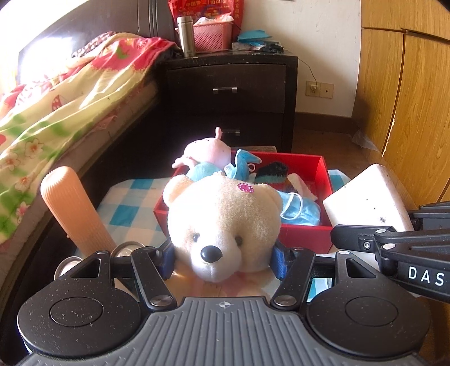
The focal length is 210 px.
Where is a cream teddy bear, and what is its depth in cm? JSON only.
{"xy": [222, 222], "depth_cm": 11.1}
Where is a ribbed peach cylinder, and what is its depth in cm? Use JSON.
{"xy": [73, 208], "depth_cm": 21.3}
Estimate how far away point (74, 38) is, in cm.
78.0
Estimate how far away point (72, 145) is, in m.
0.361
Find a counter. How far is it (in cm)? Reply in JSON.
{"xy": [132, 205], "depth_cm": 41.9}
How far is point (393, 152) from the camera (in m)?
0.659
